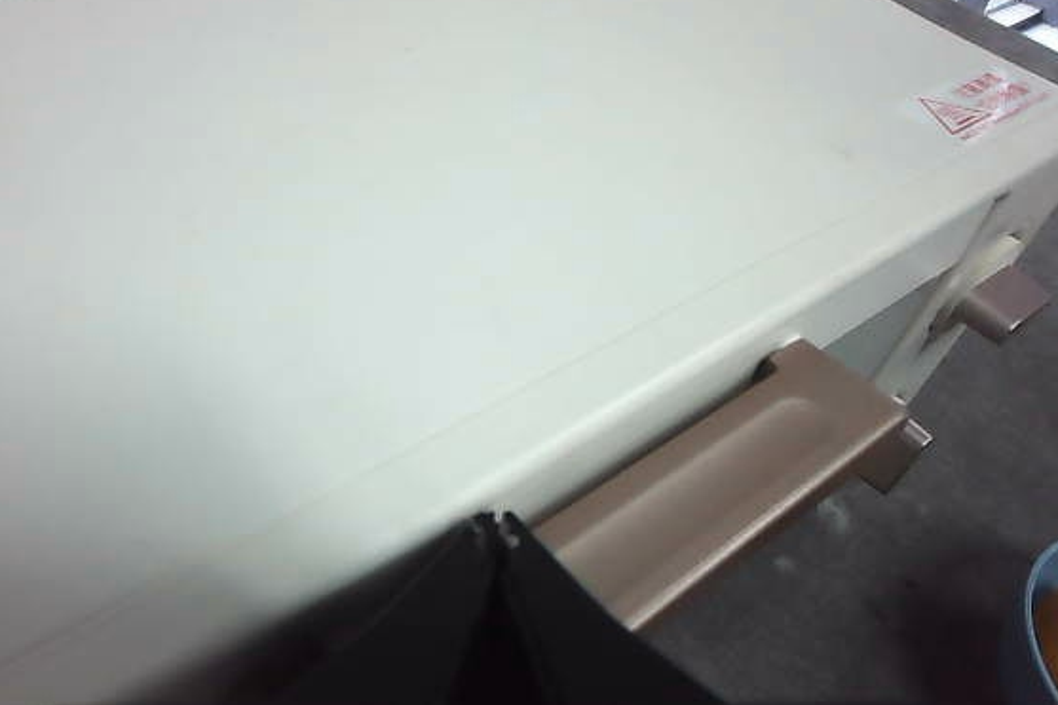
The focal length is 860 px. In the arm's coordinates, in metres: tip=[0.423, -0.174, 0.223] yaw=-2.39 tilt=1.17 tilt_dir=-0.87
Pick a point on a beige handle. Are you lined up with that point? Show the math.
Beige handle: pixel (728, 483)
Going straight down, the gripper lands at: (498, 592)
Offset right in the picture ≈ 0.045 m
Offset up in the picture ≈ 0.033 m
Picture right, in the arm's axes = (cos(yaw), sin(yaw)) = (cos(-2.39), sin(-2.39)) = (-0.731, -0.683)
Picture up, in the arm's axes = (-sin(yaw), cos(yaw)) = (0.683, -0.731)
Move = offset right · picture right + offset up · picture up = 0.045 · (-0.731, -0.683) + 0.033 · (0.683, -0.731) = (-0.010, -0.055) m
New position = tip + move = (0.423, -0.174) + (-0.010, -0.055) = (0.413, -0.229) m
Length of the move = √((-0.010)² + (-0.055)²) = 0.056 m
Lined up (within 0.02 m)? 0.056 ≥ 0.02, so no
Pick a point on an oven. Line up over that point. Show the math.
Oven: pixel (350, 196)
Going straight down, the gripper lands at: (498, 592)
Offset right in the picture ≈ -0.032 m
Offset up in the picture ≈ 0.093 m
Picture right, in the arm's axes = (cos(yaw), sin(yaw)) = (cos(-2.39), sin(-2.39)) = (-0.731, -0.683)
Picture up, in the arm's axes = (-sin(yaw), cos(yaw)) = (0.683, -0.731)
Move = offset right · picture right + offset up · picture up = -0.032 · (-0.731, -0.683) + 0.093 · (0.683, -0.731) = (0.087, -0.046) m
New position = tip + move = (0.423, -0.174) + (0.087, -0.046) = (0.510, -0.220) m
Length of the move = √(0.087² + (-0.046)²) = 0.098 m
Lined up already (within 0.02 m)? 0.098 ≥ 0.02, so no
